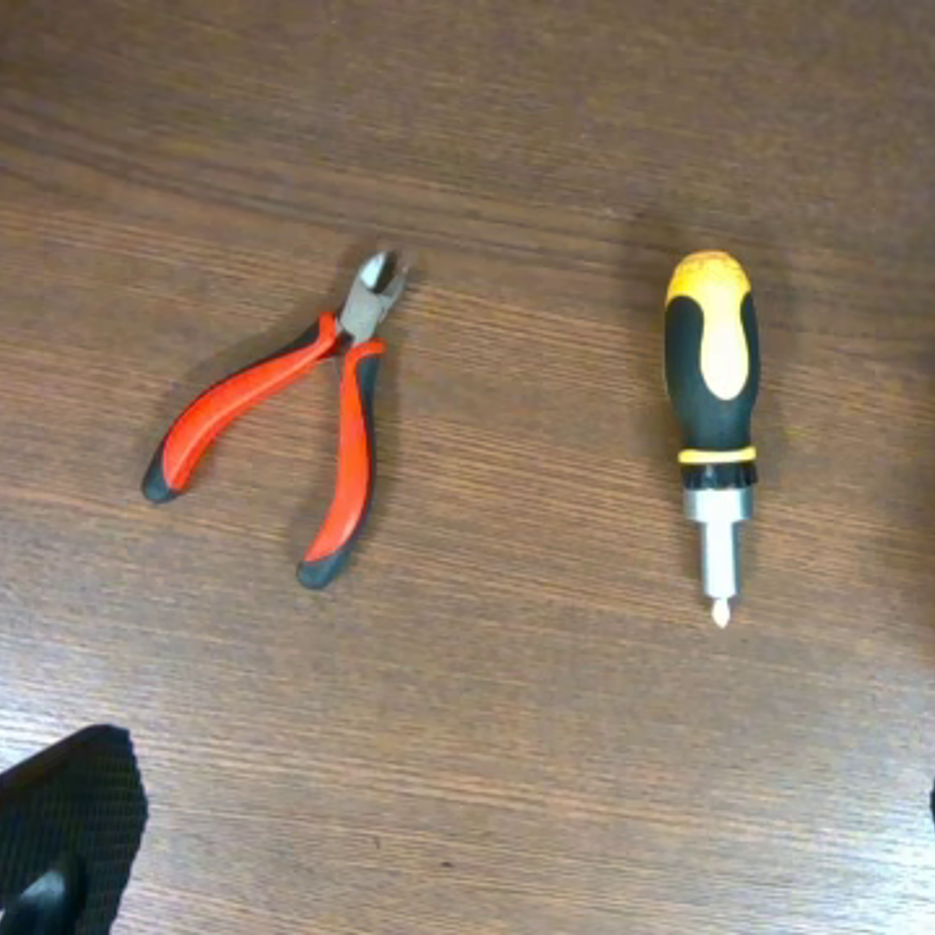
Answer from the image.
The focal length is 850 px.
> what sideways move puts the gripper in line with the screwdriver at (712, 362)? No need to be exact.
Right 5 centimetres.
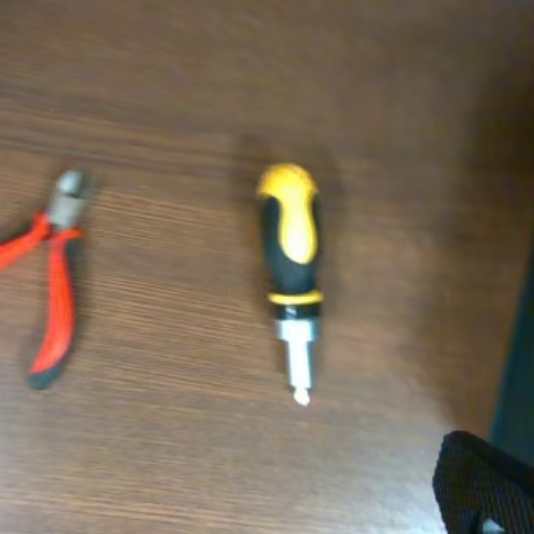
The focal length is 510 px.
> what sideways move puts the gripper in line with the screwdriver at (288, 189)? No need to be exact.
Right 4 centimetres.
